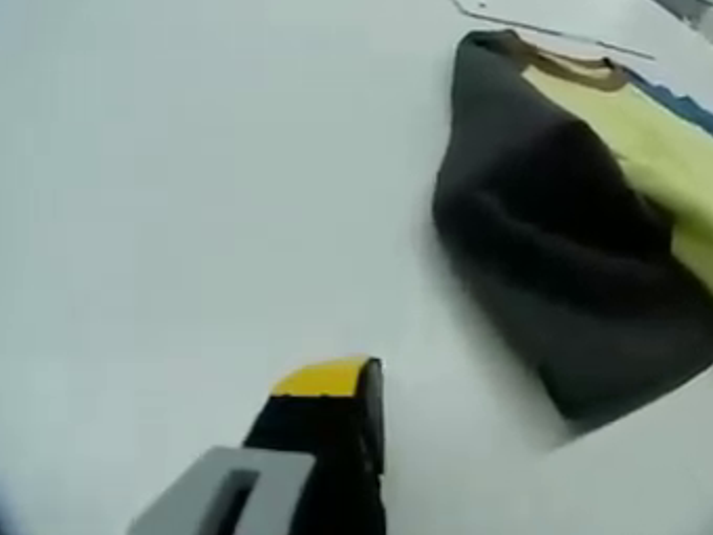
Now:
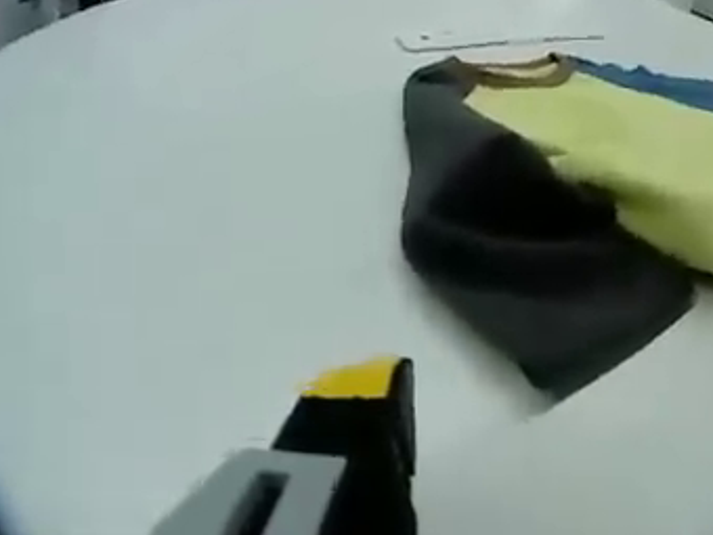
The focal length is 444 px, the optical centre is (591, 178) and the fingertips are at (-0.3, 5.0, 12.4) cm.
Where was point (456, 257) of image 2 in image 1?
[496, 243]
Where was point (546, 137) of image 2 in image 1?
[612, 138]
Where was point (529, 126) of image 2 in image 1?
[595, 122]
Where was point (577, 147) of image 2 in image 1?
[641, 159]
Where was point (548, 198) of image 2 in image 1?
[607, 204]
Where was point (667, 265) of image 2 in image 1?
[712, 307]
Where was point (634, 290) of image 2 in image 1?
[674, 326]
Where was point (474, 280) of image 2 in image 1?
[508, 274]
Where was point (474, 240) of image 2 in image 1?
[524, 230]
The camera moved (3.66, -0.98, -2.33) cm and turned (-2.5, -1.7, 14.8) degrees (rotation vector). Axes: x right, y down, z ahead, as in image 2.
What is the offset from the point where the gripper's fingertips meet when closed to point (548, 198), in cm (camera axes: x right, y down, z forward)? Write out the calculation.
Same point in image 1: (607, 204)
Lens distortion: small
With the camera's turn undone = (607, 204) rotated by (2.5, 1.7, -14.8) degrees = (624, 178)
Disparity in x = 624 − 548 = 76 px
Pixels from centre = 624 − 591 = 33 px
Depth = (focal length × move right − pixels from centre × move ahead) / disparity = (444 × 3.66 − 33 × (-2.33)) / 76 = (1625.04 − (-76.89)) / 76 = 1701.93 / 76 = 22.4 cm
Right of the camera = (x − centre x) × depth / focal length = (548 − 591) × 22.4 / 444 = -2.2 cm
Down from the camera = (y − centre y) × depth / focal length = (198 − 178) × 22.4 / 444 = 1.0 cm
From the fingertips = (right, down, depth) − fingertips = (-2.2, 1.0, 22.4) − (-0.3, 5.0, 12.4) = (-1.9, -4.0, 10.0) cm
Between the fingers? no
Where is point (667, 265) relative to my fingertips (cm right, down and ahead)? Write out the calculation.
Same point in image 1: (712, 307)
Lens distortion: small
With the camera's turn undone = (712, 307) rotated by (2.5, 1.7, -14.8) degrees = (751, 251)
Disparity in x = 751 − 667 = 84 px
Pixels from centre = 751 − 591 = 160 px
Depth = (focal length × move right − pixels from centre × move ahead) / disparity = (444 × 3.66 − 160 × (-2.33)) / 84 = (1625.04 − (-372.8)) / 84 = 1997.84 / 84 = 23.8 cm
Right of the camera = (x − centre x) × depth / focal length = (667 − 591) × 23.8 / 444 = 4.1 cm
Down from the camera = (y − centre y) × depth / focal length = (265 − 178) × 23.8 / 444 = 4.7 cm
From the fingertips = (right, down, depth) − fingertips = (4.1, 4.7, 23.8) − (-0.3, 5.0, 12.4) = (4.4, -0.3, 11.4) cm
Between the fingers? no
